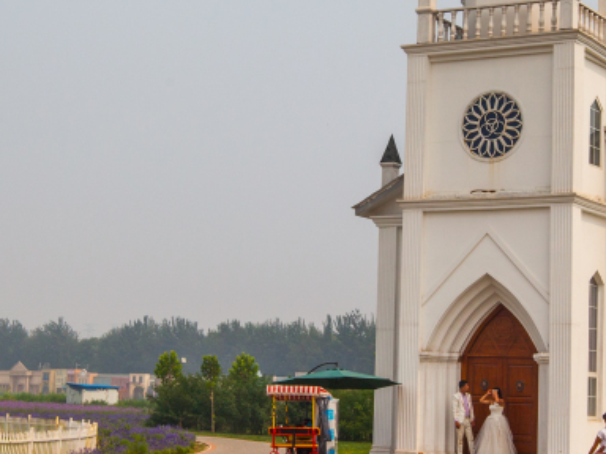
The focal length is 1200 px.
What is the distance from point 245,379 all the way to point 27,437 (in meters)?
23.1

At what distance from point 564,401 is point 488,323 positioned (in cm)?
285

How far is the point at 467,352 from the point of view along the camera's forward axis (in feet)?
87.9

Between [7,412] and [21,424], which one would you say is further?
[7,412]

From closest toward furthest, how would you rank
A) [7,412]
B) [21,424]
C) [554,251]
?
1. [554,251]
2. [21,424]
3. [7,412]

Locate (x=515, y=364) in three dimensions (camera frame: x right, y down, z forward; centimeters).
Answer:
(465, 302, 2623)

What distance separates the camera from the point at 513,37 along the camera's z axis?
1025 inches

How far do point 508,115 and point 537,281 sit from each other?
12.2 feet

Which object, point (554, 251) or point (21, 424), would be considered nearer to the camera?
point (554, 251)

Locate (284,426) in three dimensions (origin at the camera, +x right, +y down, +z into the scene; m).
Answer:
(-0.37, 4.08, 24.62)

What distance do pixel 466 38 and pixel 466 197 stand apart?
3.67 meters

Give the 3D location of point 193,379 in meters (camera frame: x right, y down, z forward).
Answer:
(-4.32, 6.01, 47.49)

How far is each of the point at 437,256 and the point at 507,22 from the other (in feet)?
17.8

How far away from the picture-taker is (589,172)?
84.7 feet

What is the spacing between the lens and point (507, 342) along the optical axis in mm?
26361

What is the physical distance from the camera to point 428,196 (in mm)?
26819

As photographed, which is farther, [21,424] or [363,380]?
[21,424]

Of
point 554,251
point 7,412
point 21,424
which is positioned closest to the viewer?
point 554,251

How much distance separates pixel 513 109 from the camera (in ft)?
85.4

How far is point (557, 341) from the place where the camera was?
2468 cm

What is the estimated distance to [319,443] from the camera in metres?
25.4

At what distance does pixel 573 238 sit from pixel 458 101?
4259mm

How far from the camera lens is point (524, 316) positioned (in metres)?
25.6
